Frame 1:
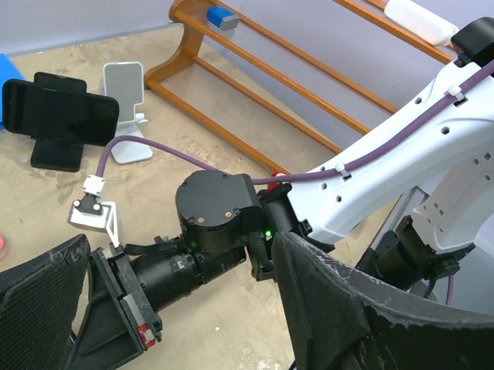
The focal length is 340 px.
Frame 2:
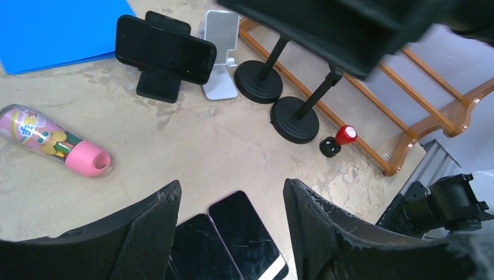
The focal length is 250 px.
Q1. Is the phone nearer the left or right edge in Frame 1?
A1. Left.

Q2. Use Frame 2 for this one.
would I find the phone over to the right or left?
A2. Left.

